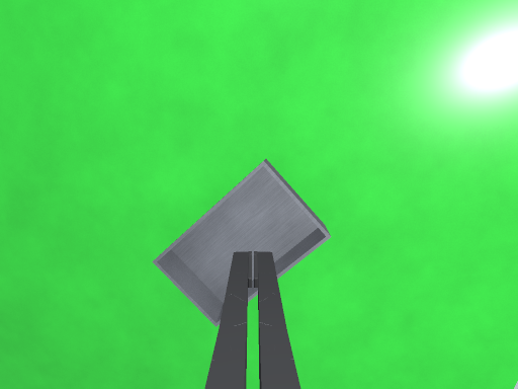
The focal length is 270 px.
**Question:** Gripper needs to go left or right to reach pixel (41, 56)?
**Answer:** Left

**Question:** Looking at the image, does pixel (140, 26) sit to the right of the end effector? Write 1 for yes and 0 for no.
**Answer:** 0

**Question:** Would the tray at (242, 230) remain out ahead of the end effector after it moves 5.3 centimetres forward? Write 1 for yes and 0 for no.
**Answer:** 1

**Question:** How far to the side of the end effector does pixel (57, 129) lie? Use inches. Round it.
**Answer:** 6 inches to the left

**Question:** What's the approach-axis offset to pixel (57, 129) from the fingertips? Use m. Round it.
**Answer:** 0.13 metres

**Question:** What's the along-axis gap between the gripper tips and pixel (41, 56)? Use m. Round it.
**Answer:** 0.15 metres

